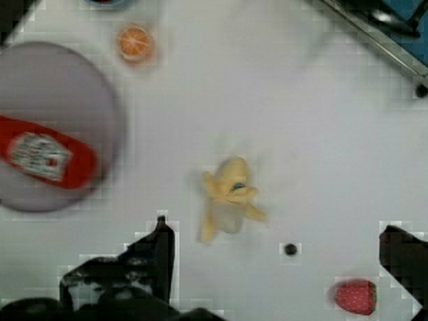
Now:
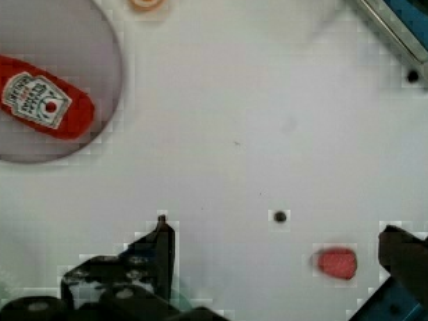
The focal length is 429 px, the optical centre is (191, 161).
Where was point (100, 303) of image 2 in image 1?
on the gripper
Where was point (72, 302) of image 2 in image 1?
on the gripper
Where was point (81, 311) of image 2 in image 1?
on the gripper
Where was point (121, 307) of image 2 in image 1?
on the gripper
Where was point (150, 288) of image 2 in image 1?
on the gripper
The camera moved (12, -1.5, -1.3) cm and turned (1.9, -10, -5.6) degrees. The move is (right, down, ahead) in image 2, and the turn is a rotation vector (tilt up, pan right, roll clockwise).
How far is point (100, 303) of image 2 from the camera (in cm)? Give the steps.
In image 1: it moves with the camera, so can't triangulate
Depth by eye ~ 10.4 cm
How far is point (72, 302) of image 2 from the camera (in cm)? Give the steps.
In image 1: it moves with the camera, so can't triangulate
Depth by eye ~ 10.1 cm
